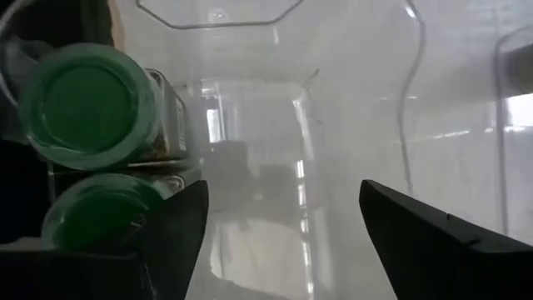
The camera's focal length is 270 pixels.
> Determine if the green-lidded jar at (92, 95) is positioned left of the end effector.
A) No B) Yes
B
